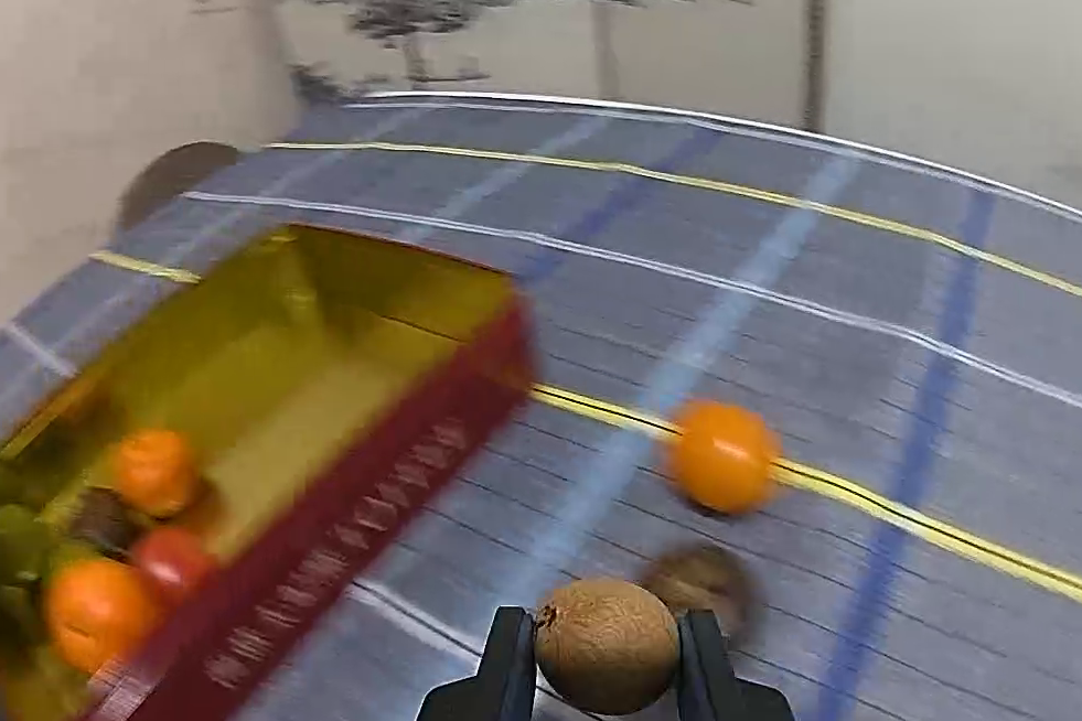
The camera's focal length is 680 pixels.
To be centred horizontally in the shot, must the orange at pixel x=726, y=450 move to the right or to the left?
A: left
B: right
A
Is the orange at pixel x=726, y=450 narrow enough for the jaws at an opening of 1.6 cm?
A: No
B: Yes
A
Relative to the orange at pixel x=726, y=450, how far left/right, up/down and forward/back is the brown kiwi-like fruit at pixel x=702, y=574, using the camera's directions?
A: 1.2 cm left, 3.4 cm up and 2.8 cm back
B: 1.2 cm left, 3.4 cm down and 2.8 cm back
B
